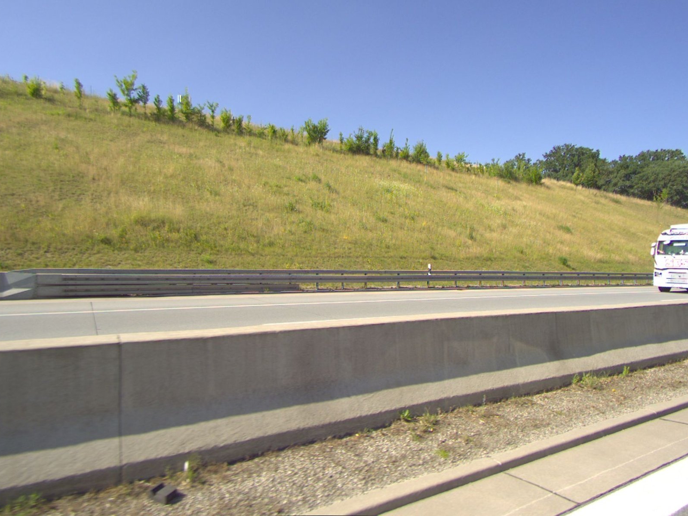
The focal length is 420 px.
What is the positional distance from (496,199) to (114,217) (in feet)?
136

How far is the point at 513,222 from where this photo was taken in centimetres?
4175

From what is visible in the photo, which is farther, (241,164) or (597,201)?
(597,201)

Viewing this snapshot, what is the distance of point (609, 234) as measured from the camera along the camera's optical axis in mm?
49973

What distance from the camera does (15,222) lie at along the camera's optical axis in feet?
55.2

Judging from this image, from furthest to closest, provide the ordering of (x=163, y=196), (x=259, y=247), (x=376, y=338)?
(x=163, y=196)
(x=259, y=247)
(x=376, y=338)

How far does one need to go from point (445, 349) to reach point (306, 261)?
17.4m

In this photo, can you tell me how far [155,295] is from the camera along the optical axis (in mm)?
13274

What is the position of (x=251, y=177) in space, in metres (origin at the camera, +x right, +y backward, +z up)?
(-6.69, -30.34, 5.57)

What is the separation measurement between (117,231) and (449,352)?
17947 mm

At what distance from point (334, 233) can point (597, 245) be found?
30.9m

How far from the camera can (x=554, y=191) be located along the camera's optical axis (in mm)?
68833

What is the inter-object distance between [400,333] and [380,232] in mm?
24182

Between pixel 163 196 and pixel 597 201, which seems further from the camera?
pixel 597 201

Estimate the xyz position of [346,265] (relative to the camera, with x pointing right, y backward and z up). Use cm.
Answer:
(13, -2261, -40)

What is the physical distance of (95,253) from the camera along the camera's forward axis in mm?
16737

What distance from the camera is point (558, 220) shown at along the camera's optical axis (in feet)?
163

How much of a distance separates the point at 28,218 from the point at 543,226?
42539 millimetres

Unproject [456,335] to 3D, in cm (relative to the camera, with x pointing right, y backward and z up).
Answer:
(119, -452, -78)

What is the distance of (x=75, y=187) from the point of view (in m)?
21.3

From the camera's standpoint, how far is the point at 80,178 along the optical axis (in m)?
22.4

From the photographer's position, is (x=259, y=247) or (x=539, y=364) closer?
(x=539, y=364)

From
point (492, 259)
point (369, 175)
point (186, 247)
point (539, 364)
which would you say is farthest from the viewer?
point (369, 175)
